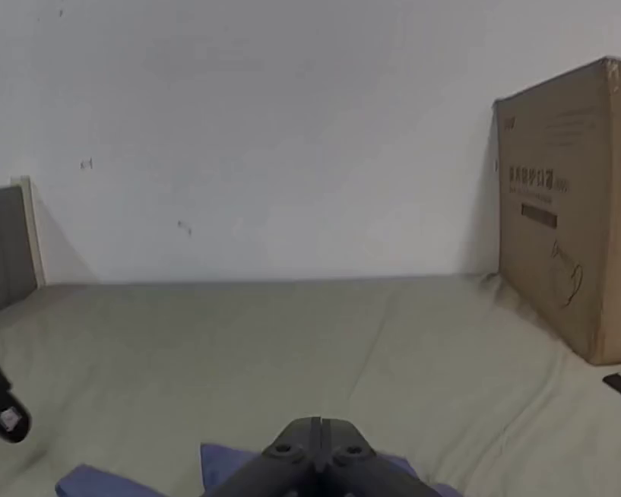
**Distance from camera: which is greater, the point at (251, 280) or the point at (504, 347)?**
the point at (251, 280)

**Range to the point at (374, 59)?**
about 43.7 inches

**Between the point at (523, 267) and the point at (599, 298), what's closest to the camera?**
the point at (599, 298)

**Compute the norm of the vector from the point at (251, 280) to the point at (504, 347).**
about 30.5 inches

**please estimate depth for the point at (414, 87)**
about 43.8 inches

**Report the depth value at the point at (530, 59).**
about 41.4 inches

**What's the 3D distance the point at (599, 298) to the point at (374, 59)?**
about 33.2 inches

